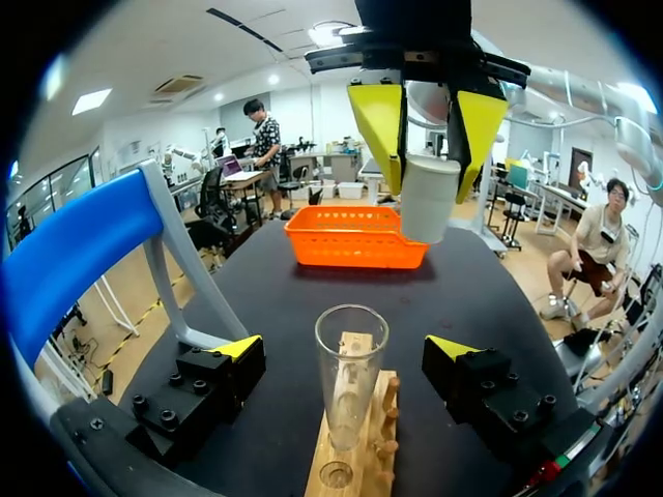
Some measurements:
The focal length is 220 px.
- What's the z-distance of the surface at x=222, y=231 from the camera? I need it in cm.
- 134.4 centimeters
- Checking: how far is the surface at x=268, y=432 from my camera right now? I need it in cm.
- 17.8 centimeters
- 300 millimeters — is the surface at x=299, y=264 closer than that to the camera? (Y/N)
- N
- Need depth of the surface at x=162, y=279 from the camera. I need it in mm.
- 209 millimeters
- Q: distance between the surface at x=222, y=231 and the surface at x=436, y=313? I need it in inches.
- 56.4 inches
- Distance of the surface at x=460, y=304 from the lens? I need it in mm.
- 347 millimeters
